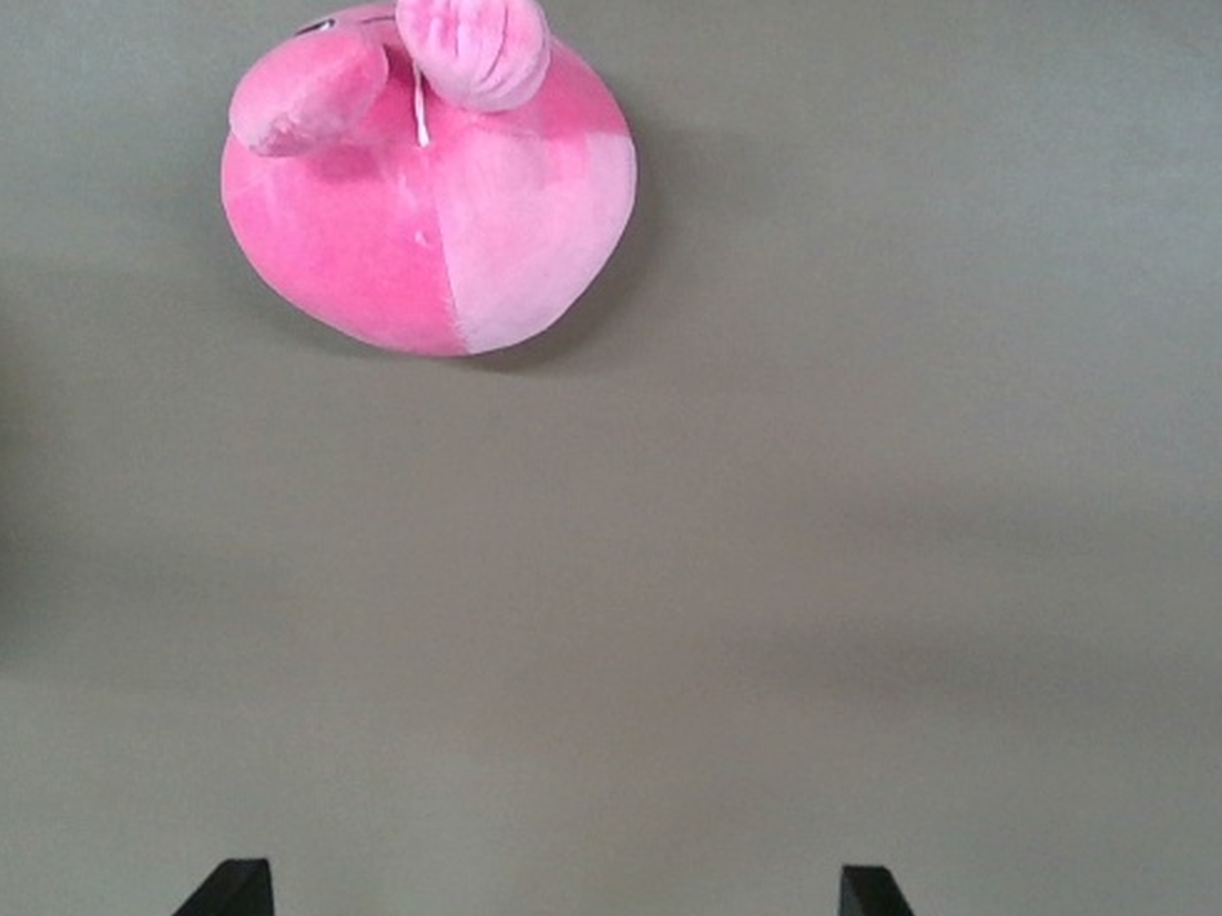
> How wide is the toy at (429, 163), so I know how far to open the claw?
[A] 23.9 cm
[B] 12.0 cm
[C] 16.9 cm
C
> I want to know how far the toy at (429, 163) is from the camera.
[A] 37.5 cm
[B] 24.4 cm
A
